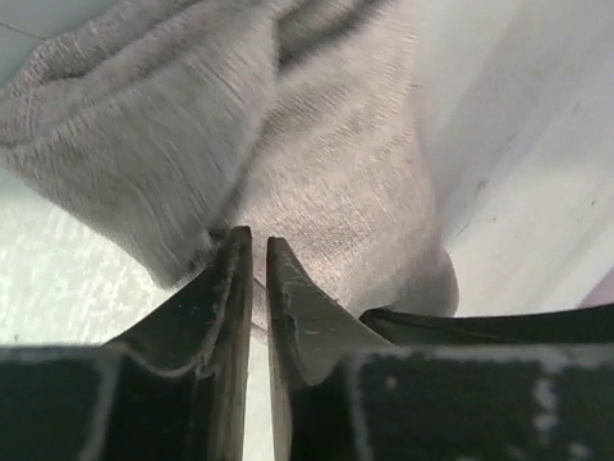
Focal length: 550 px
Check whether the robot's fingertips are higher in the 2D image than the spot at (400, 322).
Yes.

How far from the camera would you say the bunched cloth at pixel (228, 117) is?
The picture puts the bunched cloth at pixel (228, 117) at a depth of 10.1 cm.

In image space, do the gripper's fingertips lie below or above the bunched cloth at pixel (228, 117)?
In the photo, the gripper's fingertips are below the bunched cloth at pixel (228, 117).

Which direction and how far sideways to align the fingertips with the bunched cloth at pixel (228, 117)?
To be in line with the bunched cloth at pixel (228, 117), the fingertips should slide 0.4 cm to the left.

